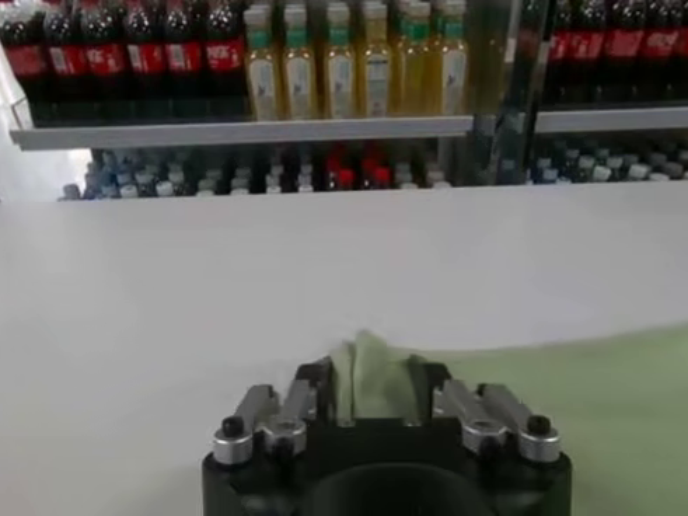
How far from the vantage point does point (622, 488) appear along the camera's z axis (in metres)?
0.18

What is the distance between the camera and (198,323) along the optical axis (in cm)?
27.3

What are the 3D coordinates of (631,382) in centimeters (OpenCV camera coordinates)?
(14.4, 6.2, 22.9)

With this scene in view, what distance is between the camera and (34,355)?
9.85 inches

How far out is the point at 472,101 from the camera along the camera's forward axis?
2.943ft

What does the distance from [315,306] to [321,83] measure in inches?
28.18

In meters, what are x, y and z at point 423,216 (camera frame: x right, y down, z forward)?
(0.066, -0.034, 0.383)

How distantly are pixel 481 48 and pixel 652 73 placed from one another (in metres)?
0.36

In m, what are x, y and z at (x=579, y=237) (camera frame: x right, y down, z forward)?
(0.179, -0.015, 0.351)

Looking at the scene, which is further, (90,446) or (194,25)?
(194,25)

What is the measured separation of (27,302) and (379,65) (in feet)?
2.43

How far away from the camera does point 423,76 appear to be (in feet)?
2.93

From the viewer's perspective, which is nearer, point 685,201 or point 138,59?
point 685,201

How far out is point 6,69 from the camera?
1393 millimetres

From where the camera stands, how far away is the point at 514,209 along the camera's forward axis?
390mm

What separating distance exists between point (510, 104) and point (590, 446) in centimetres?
71.8

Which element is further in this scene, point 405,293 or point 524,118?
point 524,118

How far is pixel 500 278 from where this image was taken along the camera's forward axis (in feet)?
1.01

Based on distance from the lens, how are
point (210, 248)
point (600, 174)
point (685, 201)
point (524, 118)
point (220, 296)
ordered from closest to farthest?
1. point (220, 296)
2. point (210, 248)
3. point (685, 201)
4. point (524, 118)
5. point (600, 174)

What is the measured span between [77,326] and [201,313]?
0.07 meters

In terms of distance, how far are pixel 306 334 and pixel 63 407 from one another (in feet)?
0.41

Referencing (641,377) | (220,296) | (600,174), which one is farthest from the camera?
(600,174)

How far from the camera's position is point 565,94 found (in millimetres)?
923
